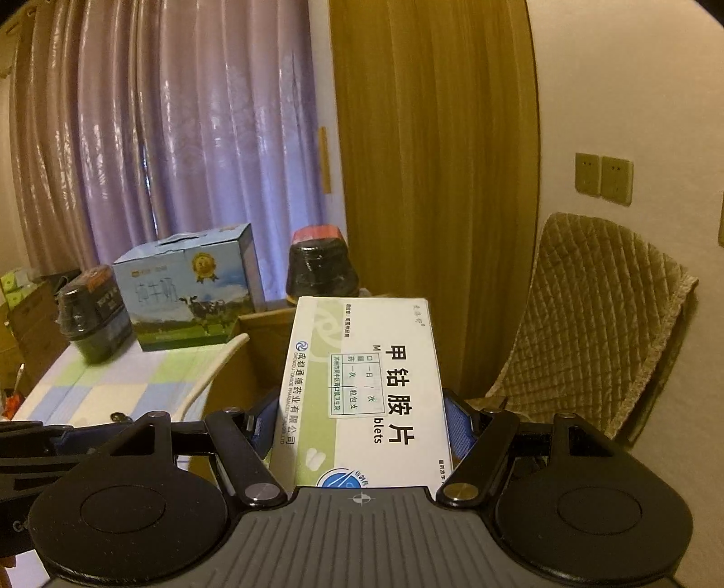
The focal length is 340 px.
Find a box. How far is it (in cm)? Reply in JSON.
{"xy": [360, 419], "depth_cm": 12.0}
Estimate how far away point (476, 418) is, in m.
0.099
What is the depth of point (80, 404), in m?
0.454
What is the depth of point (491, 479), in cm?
6.1
